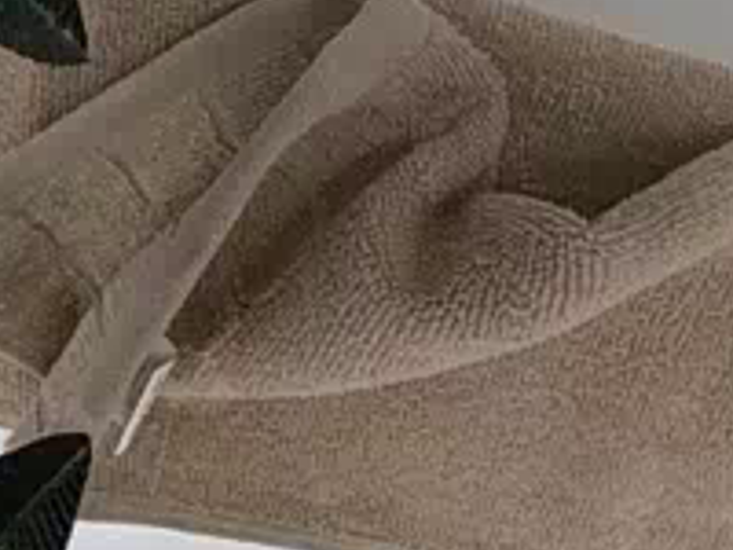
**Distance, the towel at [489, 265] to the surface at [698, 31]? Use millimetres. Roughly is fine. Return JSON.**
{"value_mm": 86}

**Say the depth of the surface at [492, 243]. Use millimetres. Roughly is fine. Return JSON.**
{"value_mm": 158}

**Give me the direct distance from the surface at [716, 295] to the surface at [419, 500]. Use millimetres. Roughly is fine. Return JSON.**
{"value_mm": 104}

